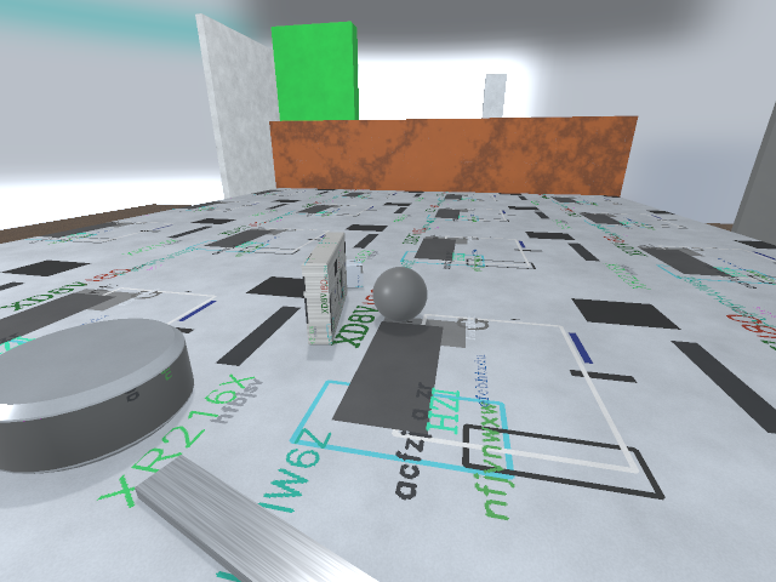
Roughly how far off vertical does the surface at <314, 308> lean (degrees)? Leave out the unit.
0
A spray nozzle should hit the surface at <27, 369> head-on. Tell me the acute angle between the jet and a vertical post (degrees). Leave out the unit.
0
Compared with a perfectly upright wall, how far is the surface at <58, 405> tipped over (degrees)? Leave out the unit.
45
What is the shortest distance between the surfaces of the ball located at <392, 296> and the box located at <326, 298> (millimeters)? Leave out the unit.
27
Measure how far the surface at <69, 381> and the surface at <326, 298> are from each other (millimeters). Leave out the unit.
132
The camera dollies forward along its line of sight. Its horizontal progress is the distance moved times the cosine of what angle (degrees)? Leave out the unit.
21
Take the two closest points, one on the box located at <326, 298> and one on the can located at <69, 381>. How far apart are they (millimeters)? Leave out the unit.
72
